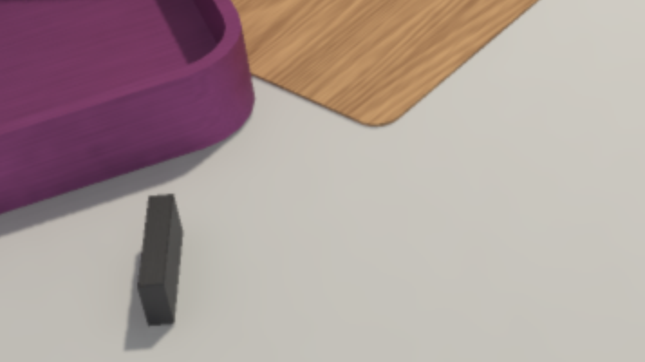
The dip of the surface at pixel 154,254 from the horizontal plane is 0°.
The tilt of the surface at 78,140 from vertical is 0°.
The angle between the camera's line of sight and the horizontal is 40°.
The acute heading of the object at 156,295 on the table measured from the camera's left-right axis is 90°.
